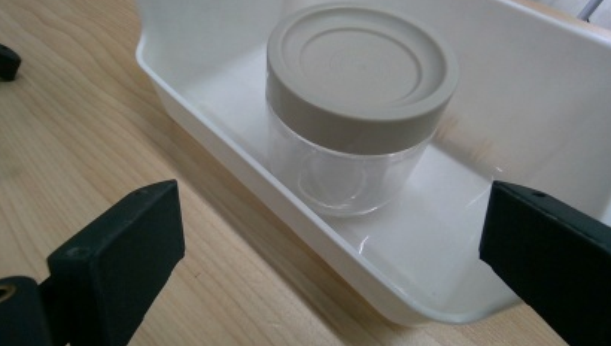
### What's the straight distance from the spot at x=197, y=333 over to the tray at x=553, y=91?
around 21.7 cm

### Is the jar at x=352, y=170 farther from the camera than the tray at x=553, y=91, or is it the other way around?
the tray

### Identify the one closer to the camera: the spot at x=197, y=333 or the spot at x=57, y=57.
the spot at x=197, y=333

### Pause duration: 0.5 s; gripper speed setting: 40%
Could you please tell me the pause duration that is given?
0.5 s

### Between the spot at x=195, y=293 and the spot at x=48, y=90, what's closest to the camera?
the spot at x=195, y=293

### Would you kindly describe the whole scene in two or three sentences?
A white plastic tray rests on a light wood-grain surface, and a transparent round jar with a grey lid stands inside it. Two black gripper fingers reach in from the lower left and lower right. A small dark object is partly visible at the left edge.

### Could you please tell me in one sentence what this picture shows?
The picture shows a clear container with a grey lid sitting in a white tray on a wooden-looking surface, with dark gripper fingers at the edges.

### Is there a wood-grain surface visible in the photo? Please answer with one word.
Yes

